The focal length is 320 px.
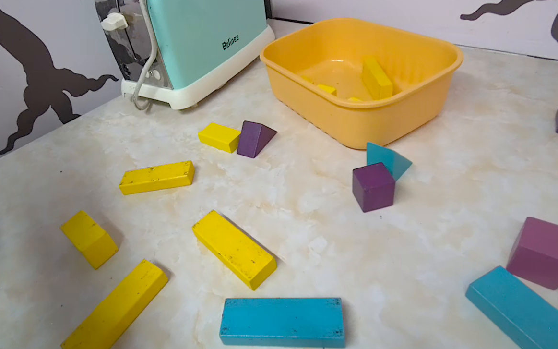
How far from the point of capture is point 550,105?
39.9 centimetres

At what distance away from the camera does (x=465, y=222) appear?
0.971 ft

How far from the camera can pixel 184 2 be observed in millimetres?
466

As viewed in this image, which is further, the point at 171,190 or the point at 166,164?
the point at 166,164

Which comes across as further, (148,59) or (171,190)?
(148,59)

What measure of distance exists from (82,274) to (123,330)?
92mm

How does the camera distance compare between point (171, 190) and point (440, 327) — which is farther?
point (171, 190)

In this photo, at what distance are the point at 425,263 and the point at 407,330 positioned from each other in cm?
5.9

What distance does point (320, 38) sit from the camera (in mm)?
536

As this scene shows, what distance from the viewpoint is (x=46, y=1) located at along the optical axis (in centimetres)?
54.4

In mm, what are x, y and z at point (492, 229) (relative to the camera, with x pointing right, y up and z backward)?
(179, -44, -287)

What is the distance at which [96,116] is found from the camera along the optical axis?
57.3 centimetres

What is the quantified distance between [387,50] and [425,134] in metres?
0.143

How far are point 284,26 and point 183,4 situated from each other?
335mm

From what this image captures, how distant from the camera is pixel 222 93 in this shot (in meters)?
0.557

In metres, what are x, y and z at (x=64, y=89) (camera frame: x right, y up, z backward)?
(-0.422, 0.155, -0.608)

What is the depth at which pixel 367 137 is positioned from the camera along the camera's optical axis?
0.365 metres
